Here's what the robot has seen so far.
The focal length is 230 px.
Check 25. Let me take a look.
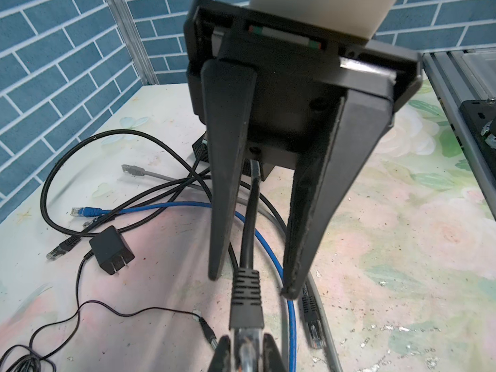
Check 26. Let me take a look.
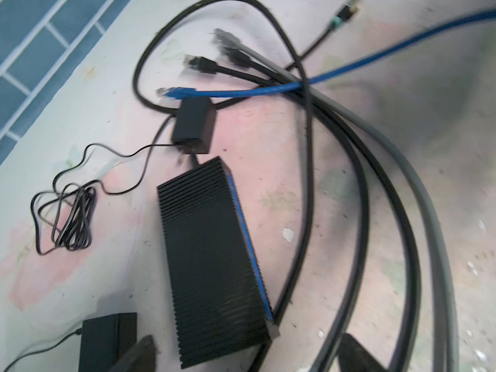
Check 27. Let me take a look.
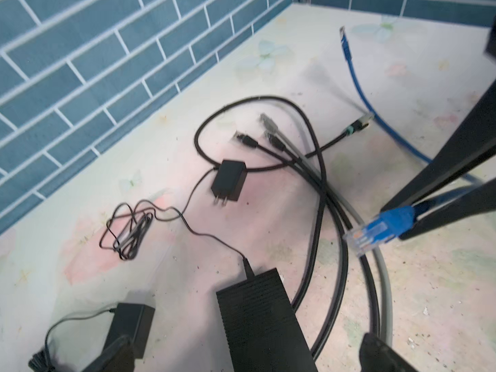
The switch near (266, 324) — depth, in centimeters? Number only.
20.9
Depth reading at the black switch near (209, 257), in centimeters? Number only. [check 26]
17.4
